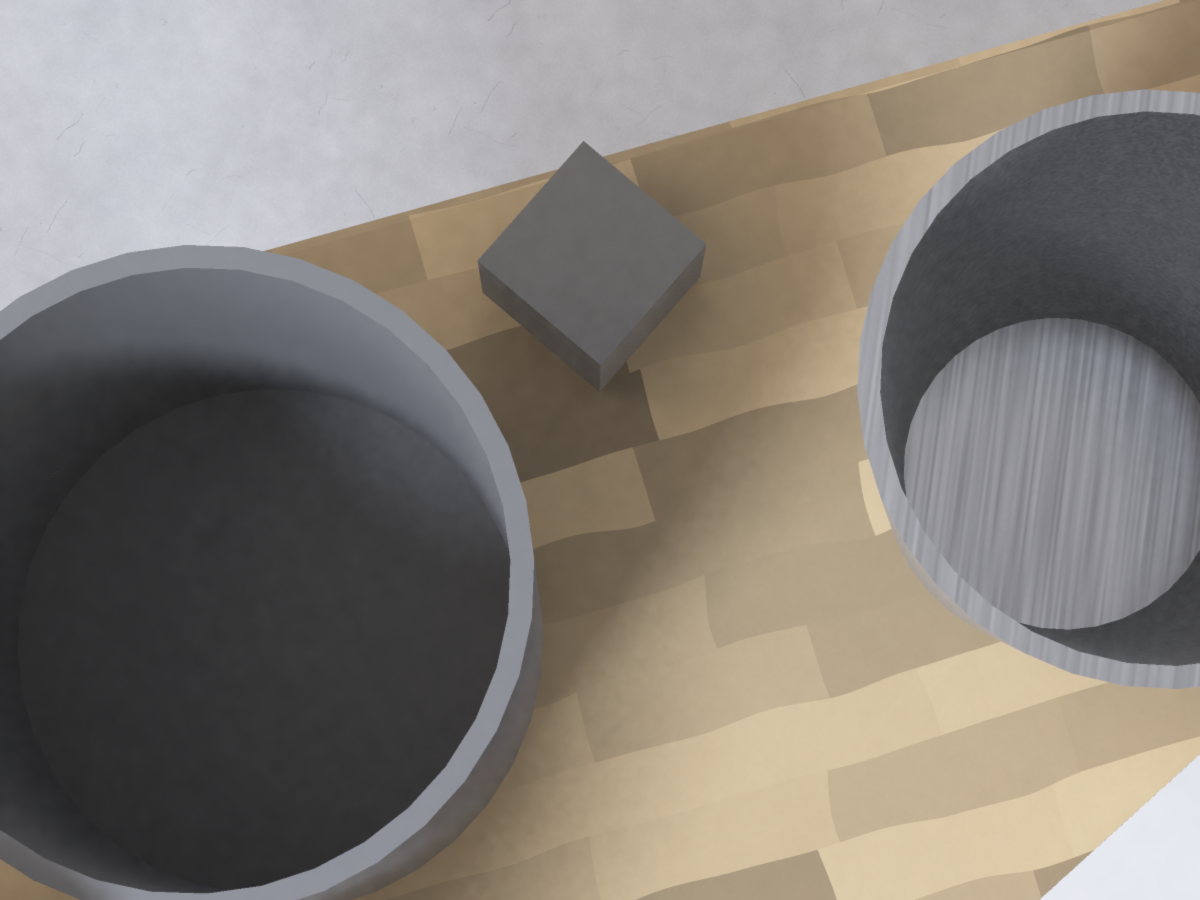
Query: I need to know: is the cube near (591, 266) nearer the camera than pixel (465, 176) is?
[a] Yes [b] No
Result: [a] Yes
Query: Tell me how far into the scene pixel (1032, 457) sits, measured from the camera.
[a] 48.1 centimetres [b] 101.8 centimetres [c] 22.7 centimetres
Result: [a] 48.1 centimetres
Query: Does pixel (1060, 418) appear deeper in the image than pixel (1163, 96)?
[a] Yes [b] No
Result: [a] Yes
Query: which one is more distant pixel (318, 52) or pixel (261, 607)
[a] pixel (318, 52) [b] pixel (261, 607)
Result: [a] pixel (318, 52)
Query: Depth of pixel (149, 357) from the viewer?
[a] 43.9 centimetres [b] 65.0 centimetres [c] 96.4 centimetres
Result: [a] 43.9 centimetres
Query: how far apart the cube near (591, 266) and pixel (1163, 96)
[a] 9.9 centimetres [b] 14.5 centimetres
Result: [a] 9.9 centimetres
